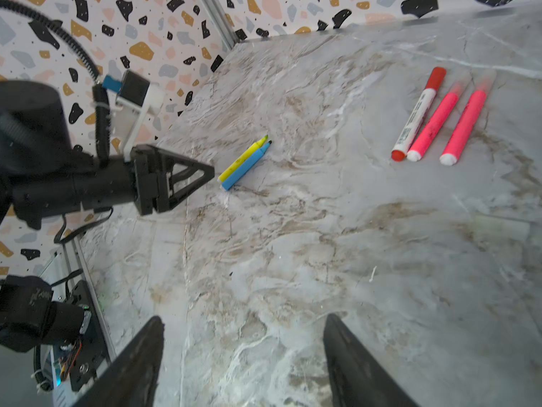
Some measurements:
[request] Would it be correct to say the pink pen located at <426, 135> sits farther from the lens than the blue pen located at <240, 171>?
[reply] no
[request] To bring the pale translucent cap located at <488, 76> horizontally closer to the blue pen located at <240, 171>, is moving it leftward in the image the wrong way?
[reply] no
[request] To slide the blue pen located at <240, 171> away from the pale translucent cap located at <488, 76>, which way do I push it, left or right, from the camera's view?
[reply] left
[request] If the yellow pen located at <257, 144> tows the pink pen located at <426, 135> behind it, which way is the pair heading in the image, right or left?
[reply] left
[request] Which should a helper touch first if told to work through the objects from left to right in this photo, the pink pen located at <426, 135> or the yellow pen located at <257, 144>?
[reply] the yellow pen
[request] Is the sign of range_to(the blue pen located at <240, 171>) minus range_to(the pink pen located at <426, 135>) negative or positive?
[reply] positive
